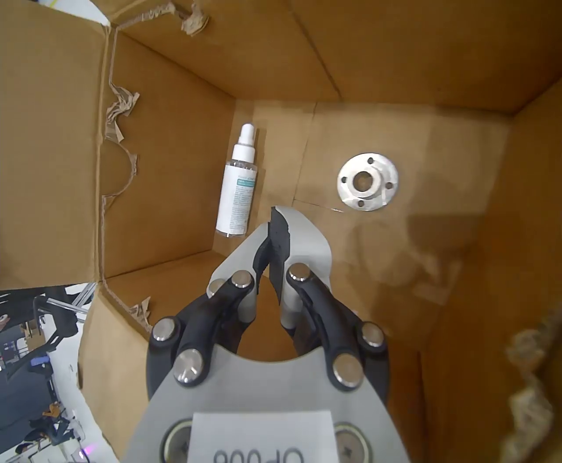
From the lens, the round silver metal flange at (368, 181) is about 20.0 centimeters away.
From the lens, the spot at pixel (151, 144) is about 20.5 centimeters away.
From the lens, the spot at pixel (308, 59) is about 15.3 centimeters away.
